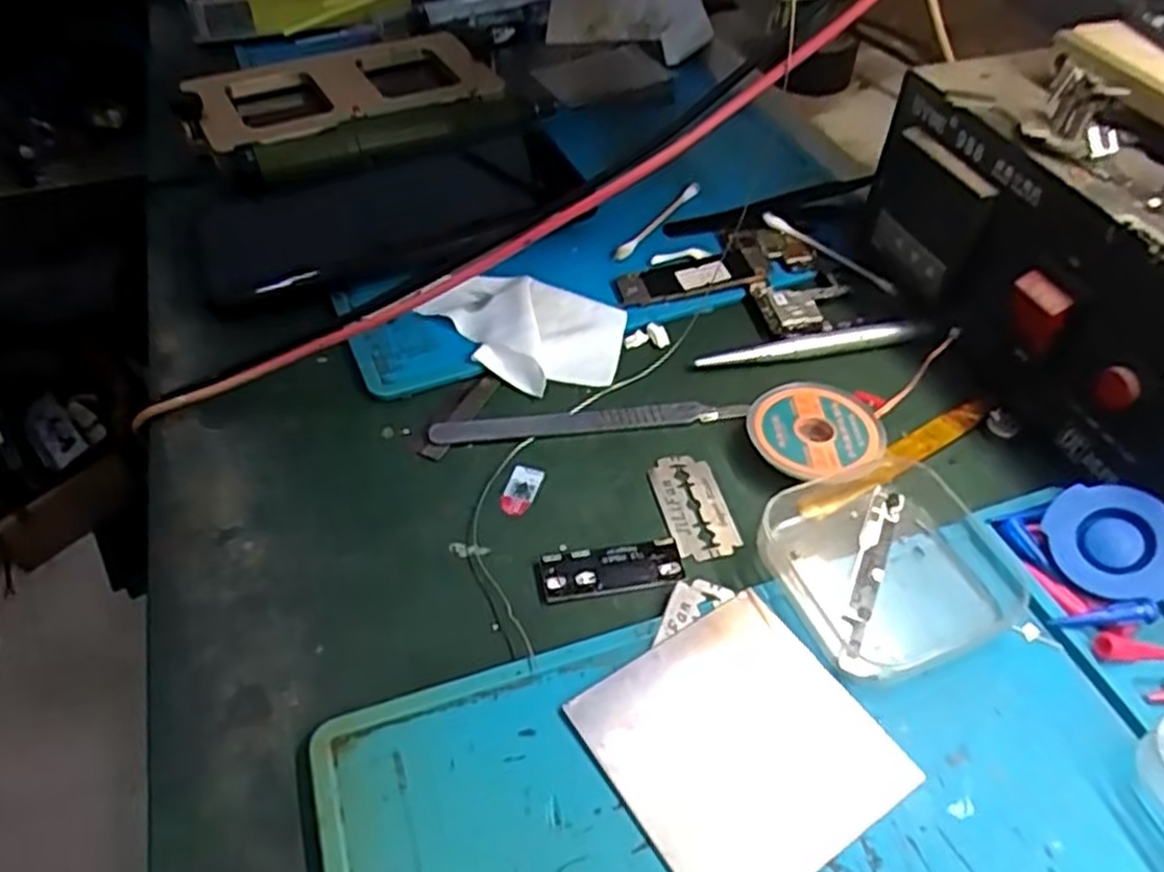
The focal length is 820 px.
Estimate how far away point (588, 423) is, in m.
0.295
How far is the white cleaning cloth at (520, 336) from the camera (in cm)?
32.3
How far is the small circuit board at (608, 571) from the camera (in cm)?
25.2
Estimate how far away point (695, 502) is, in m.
0.270
